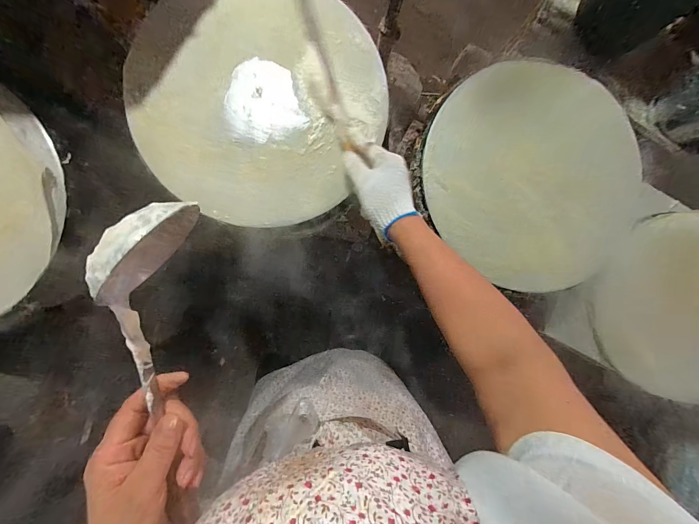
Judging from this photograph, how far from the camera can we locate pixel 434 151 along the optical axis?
0.51 m

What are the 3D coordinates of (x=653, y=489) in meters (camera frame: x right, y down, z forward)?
(0.184, 0.137, 0.185)

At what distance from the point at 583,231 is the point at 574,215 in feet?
0.10

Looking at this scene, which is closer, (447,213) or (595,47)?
(447,213)

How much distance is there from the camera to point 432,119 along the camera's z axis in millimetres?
519

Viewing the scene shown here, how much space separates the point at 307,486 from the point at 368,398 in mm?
343

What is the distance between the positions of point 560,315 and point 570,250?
22.9 centimetres

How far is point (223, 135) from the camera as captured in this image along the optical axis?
469 millimetres

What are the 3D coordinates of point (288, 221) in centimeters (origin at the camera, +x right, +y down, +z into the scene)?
(-9.5, -6.4, 49.1)

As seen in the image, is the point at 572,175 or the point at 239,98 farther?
the point at 572,175

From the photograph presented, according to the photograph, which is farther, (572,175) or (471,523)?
(572,175)

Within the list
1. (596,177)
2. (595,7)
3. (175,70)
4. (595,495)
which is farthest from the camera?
(595,7)

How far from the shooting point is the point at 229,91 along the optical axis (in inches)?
18.54

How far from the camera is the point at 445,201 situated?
20.04 inches

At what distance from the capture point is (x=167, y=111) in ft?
1.54

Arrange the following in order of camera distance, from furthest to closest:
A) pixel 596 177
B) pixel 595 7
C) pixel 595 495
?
pixel 595 7
pixel 596 177
pixel 595 495

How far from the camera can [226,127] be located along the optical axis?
46.9 cm

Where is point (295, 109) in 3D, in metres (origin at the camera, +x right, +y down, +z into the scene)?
(-0.082, -0.233, 0.486)

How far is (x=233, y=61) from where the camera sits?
0.47 m

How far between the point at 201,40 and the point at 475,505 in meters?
0.64

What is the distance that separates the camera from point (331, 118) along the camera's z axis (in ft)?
1.57

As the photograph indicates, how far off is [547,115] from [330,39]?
0.38 meters

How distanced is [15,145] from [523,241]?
0.76 m
